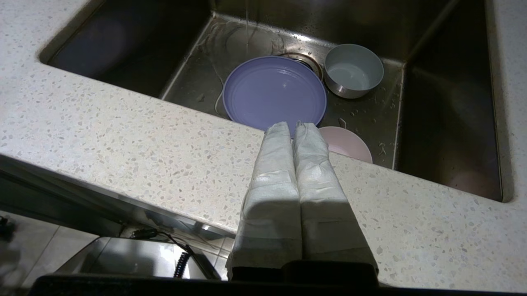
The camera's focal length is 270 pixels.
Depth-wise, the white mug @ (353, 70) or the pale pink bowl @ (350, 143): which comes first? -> The pale pink bowl.
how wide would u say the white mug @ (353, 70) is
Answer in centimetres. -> 11.9 cm.
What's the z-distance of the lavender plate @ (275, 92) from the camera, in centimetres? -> 52.7 cm.
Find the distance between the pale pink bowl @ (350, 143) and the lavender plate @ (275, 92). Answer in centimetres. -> 17.8 cm.
